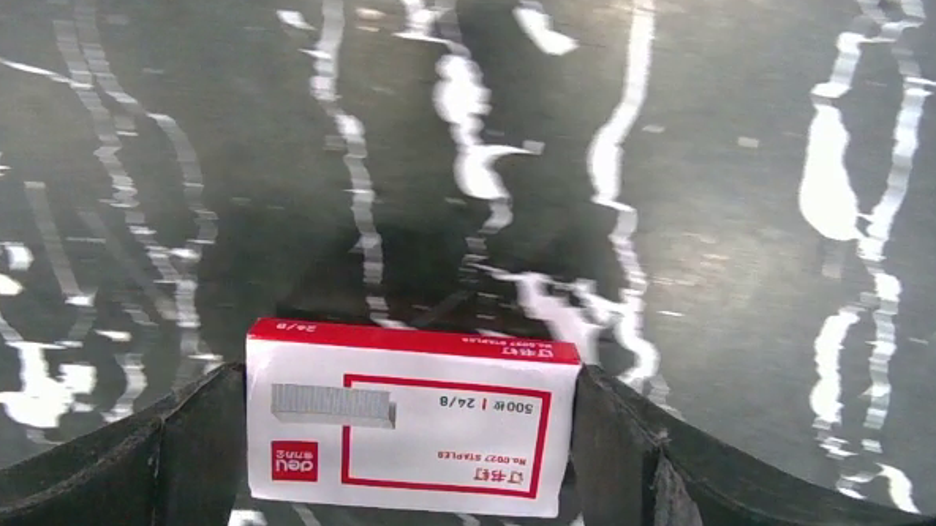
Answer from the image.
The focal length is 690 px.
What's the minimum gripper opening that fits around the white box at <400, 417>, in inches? It measures about 1.5 in.
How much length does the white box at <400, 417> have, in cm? It measures roughly 6.7 cm.
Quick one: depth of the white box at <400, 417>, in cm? Approximately 14.1 cm.
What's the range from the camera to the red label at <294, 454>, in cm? 14.4 cm from the camera.
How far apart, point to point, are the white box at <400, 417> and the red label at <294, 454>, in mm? Somewhere around 24 mm.
